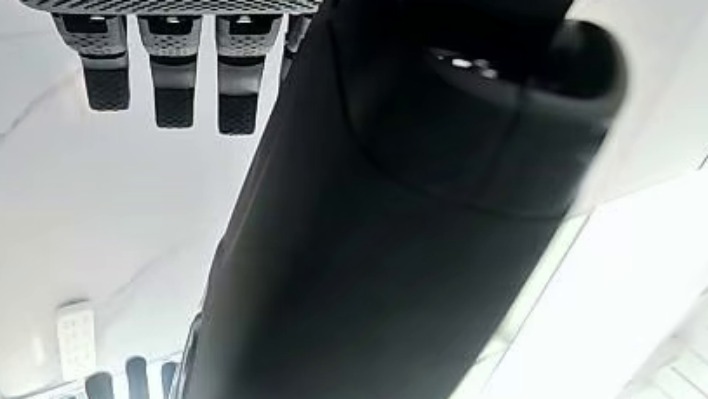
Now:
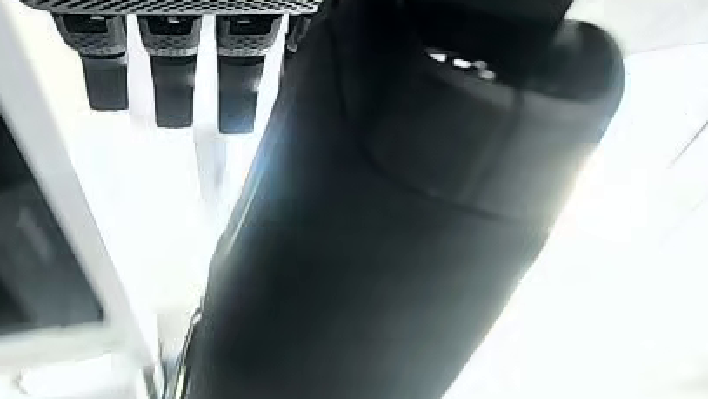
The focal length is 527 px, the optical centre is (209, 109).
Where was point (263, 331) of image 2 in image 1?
on the gripper
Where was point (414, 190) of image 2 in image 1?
on the gripper
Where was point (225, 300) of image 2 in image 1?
on the gripper
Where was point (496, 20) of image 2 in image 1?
on the gripper
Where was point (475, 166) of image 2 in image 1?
on the gripper
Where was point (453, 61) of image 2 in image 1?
on the gripper
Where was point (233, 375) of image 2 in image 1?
on the gripper
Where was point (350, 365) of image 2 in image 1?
on the gripper
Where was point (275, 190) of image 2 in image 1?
on the gripper
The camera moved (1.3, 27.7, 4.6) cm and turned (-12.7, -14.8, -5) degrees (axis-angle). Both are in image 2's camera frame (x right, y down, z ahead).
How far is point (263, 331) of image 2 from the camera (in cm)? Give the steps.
Match in image 1: it moves with the camera, so can't triangulate
Estimated depth ≈ 6.7 cm
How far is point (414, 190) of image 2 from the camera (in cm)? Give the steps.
Match in image 1: it moves with the camera, so can't triangulate
Estimated depth ≈ 5.4 cm
